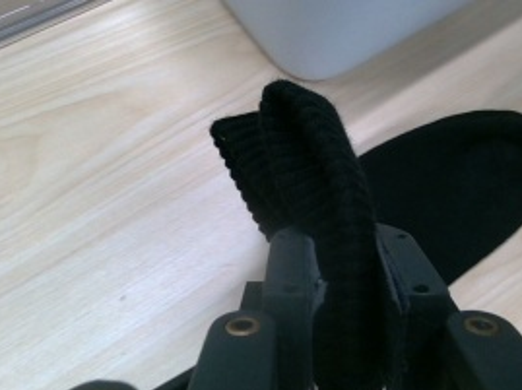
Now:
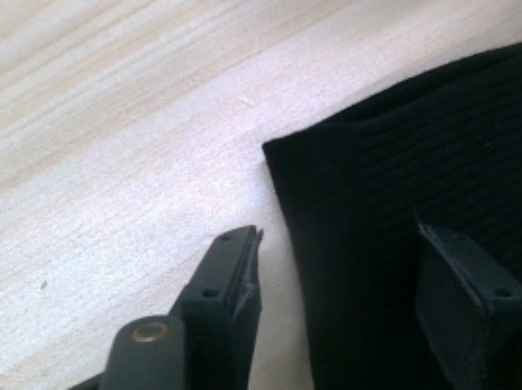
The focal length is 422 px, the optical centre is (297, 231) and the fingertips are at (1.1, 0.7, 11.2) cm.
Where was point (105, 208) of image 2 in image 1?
[160, 250]
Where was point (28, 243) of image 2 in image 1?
[112, 272]
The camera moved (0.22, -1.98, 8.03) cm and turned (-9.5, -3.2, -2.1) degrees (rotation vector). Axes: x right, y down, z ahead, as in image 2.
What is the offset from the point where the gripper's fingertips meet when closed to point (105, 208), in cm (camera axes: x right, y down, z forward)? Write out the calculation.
Match in image 1: (160, 250)
Lens distortion: small
Corrected for the turn = (160, 250) rotated by (9.5, 3.2, 2.1) degrees = (185, 175)
Parallax in x = 185 - 105 = 80 px
Pixels from centre = 185 - 297 = -112 px
Depth = (focal length × move right - pixels from centre × move ahead) / parallax = (422 × 0.22 - (-112) × 8.03) / 80 = (92.84 - (-899.36)) / 80 = 992.2 / 80 = 12.4 cm
Right of the camera = (x - centre x) × depth / focal length = (105 - 297) × 12.4 / 422 = -5.6 cm
Down from the camera = (y - centre y) × depth / focal length = (208 - 231) × 12.4 / 422 = -0.7 cm
From the fingertips = (right, down, depth) - fingertips = (-5.6, -0.7, 12.4) - (1.1, 0.7, 11.2) = (-6.7, -1.4, 1.2) cm
Between the fingers? no
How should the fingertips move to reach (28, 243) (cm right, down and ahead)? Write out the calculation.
Match in image 1: (112, 272)
Lens distortion: small
Corrected for the turn = (112, 272) rotated by (9.5, 3.2, 2.1) degrees = (140, 195)
Parallax in x = 140 - 28 = 112 px
Pixels from centre = 140 - 297 = -157 px
Depth = (focal length × move right - pixels from centre × move ahead) / parallax = (422 × 0.22 - (-157) × 8.03) / 112 = (92.84 - (-1260.71)) / 112 = 1353.55 / 112 = 12.1 cm
Right of the camera = (x - centre x) × depth / focal length = (28 - 297) × 12.1 / 422 = -7.7 cm
Down from the camera = (y - centre y) × depth / focal length = (243 - 231) × 12.1 / 422 = 0.3 cm
From the fingertips = (right, down, depth) - fingertips = (-7.7, 0.3, 12.1) - (1.1, 0.7, 11.2) = (-8.8, -0.4, 0.9) cm
Between the fingers? no
